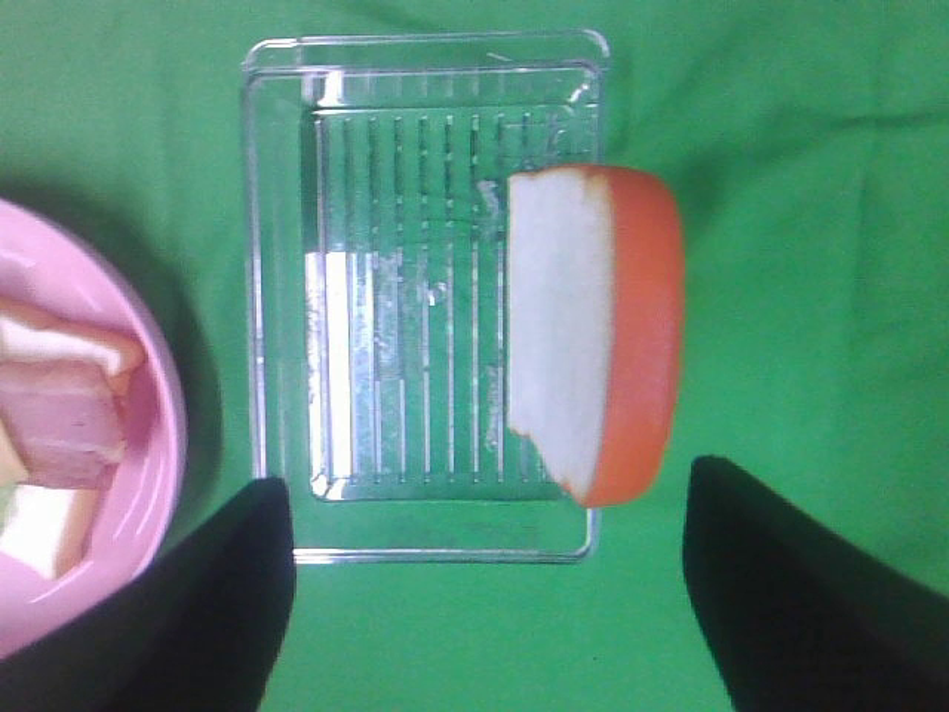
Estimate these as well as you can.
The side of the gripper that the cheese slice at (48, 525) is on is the left.
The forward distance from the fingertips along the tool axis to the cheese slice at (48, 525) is 6.8 in.
